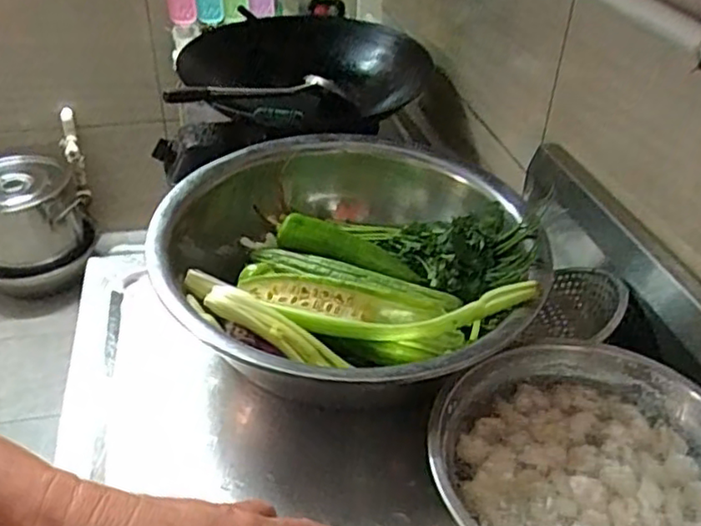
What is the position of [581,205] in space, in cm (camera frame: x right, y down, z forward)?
(33.2, -8.2, 95.6)

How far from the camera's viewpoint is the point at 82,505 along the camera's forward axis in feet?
0.880

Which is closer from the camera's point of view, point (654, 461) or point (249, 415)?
point (654, 461)

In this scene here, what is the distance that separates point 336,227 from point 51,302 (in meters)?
1.516

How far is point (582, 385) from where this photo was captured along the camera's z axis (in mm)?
666

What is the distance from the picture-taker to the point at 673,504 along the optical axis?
562 mm

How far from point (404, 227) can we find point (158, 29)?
4.630 feet

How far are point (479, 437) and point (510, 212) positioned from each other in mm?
305

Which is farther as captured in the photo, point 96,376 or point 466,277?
point 96,376

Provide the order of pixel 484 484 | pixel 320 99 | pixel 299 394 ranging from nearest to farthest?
pixel 484 484 → pixel 299 394 → pixel 320 99

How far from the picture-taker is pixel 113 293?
829 millimetres

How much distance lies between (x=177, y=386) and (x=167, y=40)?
4.546ft

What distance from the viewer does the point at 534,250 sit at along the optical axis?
72.0 centimetres

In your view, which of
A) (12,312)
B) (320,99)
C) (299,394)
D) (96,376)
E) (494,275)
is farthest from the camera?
(12,312)

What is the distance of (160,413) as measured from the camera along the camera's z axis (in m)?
0.875

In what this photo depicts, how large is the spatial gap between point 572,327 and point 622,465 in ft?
0.706

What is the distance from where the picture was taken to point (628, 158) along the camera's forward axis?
2.961 ft

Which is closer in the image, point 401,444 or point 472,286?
point 401,444

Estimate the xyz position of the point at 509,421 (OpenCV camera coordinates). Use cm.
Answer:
(15.0, 14.9, 62.5)

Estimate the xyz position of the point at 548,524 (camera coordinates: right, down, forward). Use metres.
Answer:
(0.161, 0.213, 0.539)

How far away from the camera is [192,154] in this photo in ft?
4.522

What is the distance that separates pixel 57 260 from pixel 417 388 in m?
1.730

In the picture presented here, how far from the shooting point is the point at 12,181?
2042 mm
